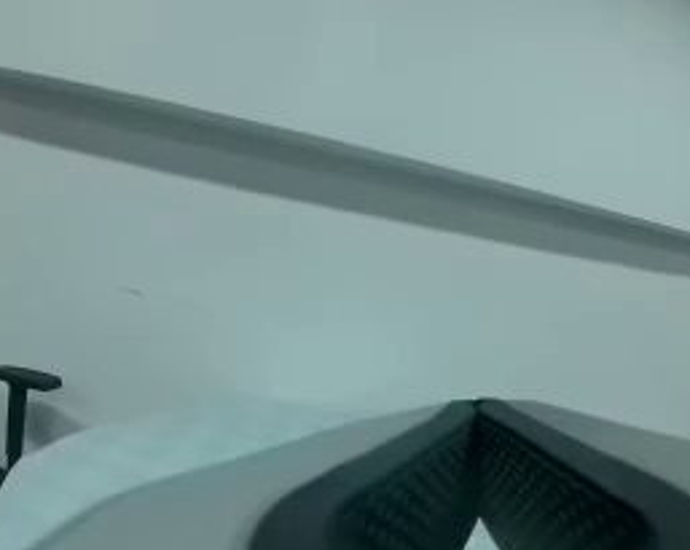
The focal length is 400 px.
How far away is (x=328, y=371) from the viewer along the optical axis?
49.50 inches

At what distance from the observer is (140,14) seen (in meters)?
1.03

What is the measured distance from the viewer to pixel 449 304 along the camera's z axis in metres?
1.30

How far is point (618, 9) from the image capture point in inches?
46.41

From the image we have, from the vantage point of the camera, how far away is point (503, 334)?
131.4 cm

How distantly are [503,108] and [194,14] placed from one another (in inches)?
38.72

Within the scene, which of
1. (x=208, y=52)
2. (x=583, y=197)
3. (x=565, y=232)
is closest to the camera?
(x=208, y=52)

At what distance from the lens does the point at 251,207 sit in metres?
1.23

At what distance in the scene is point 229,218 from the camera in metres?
1.23

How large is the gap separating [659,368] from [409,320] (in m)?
1.14

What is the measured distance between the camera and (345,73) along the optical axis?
3.575 feet

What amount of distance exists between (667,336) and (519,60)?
1.33 meters

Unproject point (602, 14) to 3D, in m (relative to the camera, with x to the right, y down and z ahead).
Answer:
(0.976, -1.031, 1.169)

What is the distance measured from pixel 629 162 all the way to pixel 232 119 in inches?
53.07

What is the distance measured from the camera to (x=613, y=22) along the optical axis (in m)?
1.18

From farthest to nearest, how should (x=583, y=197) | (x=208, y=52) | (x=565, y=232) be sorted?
(x=565, y=232), (x=583, y=197), (x=208, y=52)

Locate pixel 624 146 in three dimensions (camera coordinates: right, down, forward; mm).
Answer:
(999, -457, 1182)

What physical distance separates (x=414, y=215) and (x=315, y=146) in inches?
15.05

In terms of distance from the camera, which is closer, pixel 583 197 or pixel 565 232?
pixel 583 197

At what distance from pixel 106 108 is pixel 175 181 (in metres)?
0.34

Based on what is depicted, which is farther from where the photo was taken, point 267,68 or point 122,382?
point 122,382

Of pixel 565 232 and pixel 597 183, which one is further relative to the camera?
pixel 565 232

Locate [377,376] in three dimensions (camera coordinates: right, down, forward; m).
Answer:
(0.093, 0.319, 1.271)
